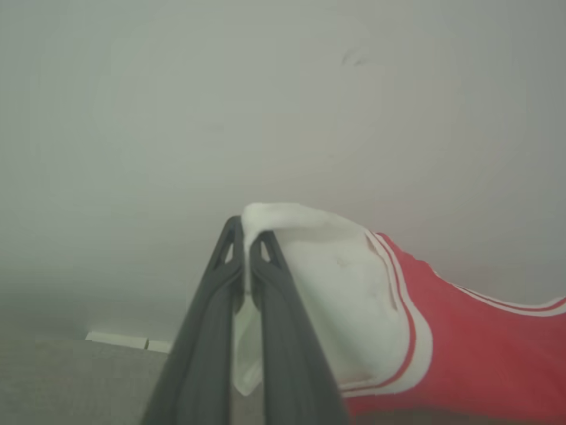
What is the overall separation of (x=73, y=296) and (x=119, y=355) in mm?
202

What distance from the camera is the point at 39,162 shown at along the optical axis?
29.3cm

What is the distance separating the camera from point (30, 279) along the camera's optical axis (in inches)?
14.42

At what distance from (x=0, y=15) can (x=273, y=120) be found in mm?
272

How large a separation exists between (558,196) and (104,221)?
1.747 ft

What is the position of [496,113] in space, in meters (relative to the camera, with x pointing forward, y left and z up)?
(0.297, -0.215, 0.100)

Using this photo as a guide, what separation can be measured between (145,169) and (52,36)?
14.7cm

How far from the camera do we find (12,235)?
1.095ft

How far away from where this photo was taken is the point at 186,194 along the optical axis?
0.318 meters

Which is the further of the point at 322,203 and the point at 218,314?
the point at 322,203

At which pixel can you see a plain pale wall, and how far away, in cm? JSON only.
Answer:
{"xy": [180, 88], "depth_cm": 26.8}

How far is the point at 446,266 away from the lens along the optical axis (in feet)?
1.252

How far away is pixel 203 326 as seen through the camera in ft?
0.208

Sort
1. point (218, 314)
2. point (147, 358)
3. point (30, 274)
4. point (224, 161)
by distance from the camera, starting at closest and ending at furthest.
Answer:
1. point (218, 314)
2. point (147, 358)
3. point (224, 161)
4. point (30, 274)

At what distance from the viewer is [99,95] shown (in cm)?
26.6

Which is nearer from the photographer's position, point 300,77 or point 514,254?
point 300,77

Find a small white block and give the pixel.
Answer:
[118,339]

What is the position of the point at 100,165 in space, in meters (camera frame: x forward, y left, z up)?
(0.298, 0.199, 0.051)

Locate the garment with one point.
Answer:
(474, 349)

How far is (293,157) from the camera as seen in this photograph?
305 mm
